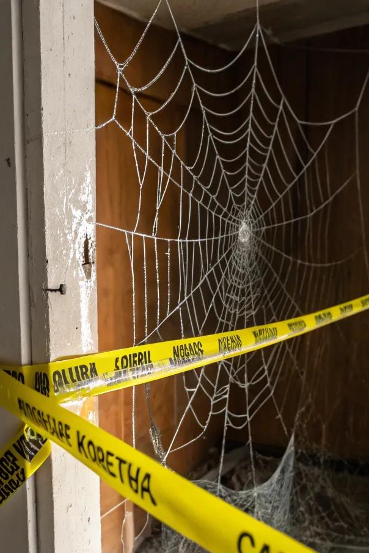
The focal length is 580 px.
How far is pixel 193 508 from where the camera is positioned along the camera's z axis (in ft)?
2.36

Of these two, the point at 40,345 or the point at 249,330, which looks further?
the point at 249,330

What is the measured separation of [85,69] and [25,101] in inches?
5.5

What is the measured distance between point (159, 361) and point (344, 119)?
2595mm

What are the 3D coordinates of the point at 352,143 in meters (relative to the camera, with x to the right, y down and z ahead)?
(0.95, -0.75, 3.39)

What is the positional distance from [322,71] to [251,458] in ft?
7.25

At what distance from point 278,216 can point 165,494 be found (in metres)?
2.89

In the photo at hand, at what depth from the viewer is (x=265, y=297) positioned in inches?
132

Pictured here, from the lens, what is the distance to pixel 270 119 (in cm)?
355

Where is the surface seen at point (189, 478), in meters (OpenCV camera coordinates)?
(0.03, 1.07, 3.04)

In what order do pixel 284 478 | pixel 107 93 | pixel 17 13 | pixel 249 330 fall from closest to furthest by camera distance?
pixel 17 13 < pixel 249 330 < pixel 107 93 < pixel 284 478

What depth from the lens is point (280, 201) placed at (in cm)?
346

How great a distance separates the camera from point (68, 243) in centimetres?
103

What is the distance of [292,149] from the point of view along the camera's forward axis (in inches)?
137

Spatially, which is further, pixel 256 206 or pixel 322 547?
pixel 256 206

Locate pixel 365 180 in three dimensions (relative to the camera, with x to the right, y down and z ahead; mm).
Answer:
(1025, -541, 3371)

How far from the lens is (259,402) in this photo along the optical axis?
11.9 ft

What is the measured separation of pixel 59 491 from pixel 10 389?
0.67ft

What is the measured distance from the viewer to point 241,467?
3.29m

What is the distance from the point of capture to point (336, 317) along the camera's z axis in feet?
6.92

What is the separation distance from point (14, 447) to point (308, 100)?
9.78 ft

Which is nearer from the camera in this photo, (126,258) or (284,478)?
(126,258)

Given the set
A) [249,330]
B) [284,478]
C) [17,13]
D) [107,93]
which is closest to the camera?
[17,13]
